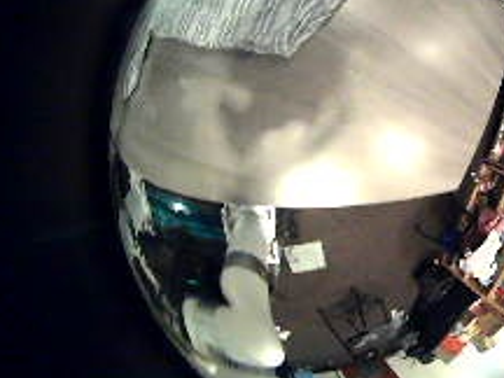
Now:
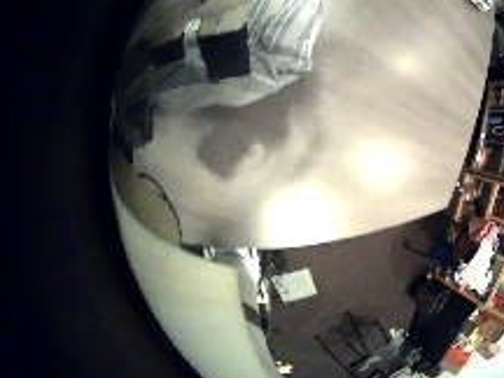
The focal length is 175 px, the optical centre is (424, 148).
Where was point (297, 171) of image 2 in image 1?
[318, 140]
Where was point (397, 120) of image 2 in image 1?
[414, 100]
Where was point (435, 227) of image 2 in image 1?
[447, 214]
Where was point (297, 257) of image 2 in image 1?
[312, 229]
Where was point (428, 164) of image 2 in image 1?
[442, 146]
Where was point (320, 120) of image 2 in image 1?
[340, 95]
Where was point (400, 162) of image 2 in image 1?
[414, 140]
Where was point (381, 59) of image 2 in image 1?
[401, 42]
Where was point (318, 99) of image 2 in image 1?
[339, 76]
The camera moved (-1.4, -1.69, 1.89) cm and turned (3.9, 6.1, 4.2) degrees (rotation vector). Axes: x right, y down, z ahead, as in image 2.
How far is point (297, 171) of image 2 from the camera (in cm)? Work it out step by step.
Match in image 1: (318, 140)
Lens distortion: too large to triangulate
Depth by eye: about 23.5 cm
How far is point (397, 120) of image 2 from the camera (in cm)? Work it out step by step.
Match in image 1: (414, 100)
Lens distortion: small
Without the rotation = (414, 100) rotated by (-3.9, -6.1, -4.2) degrees = (392, 114)
Shift in y = 114 - 120 = -6 px, too small to triangulate
Depth by eye: about 35.7 cm
